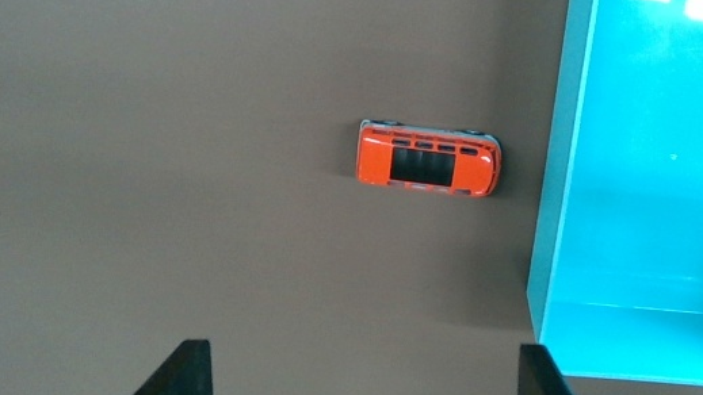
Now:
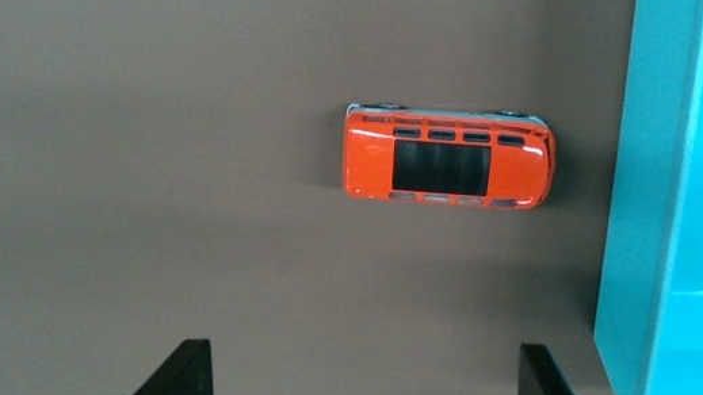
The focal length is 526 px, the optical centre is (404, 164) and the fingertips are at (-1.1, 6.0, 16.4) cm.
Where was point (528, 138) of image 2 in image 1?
[481, 150]
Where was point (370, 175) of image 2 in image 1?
[375, 169]
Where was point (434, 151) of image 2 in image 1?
[418, 156]
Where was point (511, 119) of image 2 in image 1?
[471, 136]
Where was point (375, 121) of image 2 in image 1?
[381, 133]
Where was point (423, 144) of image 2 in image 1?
[411, 150]
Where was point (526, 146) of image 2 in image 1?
[479, 155]
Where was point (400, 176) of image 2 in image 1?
[395, 171]
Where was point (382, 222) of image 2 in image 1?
[380, 202]
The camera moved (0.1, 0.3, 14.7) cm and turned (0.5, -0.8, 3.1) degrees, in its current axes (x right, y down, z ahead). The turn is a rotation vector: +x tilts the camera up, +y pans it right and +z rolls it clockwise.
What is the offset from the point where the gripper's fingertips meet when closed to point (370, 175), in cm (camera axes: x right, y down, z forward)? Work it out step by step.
Match in image 1: (375, 169)
Lens distortion: small
Without the rotation = (375, 169) rotated by (-0.5, 0.8, -3.1) degrees = (383, 175)
Shift in x = 383 − 370 = 13 px
Pixels from centre = 383 − 404 = -21 px
Depth = (focal length × move right − pixels from centre × move ahead) / shift = (526 × 0.1 − (-21) × 14.7) / 13 = (52.6 − (-308.7)) / 13 = 361.3 / 13 = 27.8 cm
Right of the camera = (x − centre x) × depth / focal length = (370 − 404) × 27.8 / 526 = -1.8 cm
Down from the camera = (y − centre y) × depth / focal length = (175 − 164) × 27.8 / 526 = 0.6 cm
Offset = (right, down, depth) − fingertips = (-1.8, 0.6, 27.8) − (-1.1, 6.0, 16.4) = (-0.7, -5.4, 11.4) cm
Between the fingers? no
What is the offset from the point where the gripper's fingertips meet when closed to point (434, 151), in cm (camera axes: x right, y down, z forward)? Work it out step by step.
Match in image 1: (418, 156)
Lens distortion: small
Without the rotation = (418, 156) rotated by (-0.5, 0.8, -3.1) degrees = (425, 160)
Shift in x = 425 − 434 = -9 px, too small to triangulate
Estimated depth ≈ 27.5 cm
Right of the camera = (x − centre x) × depth / focal length = (434 − 404) × 27.5 / 526 = 1.6 cm
Down from the camera = (y − centre y) × depth / focal length = (151 − 164) × 27.5 / 526 = -0.7 cm
Offset = (right, down, depth) − fingertips = (1.6, -0.7, 27.5) − (-1.1, 6.0, 16.4) = (2.7, -6.7, 11.1) cm
Between the fingers? no
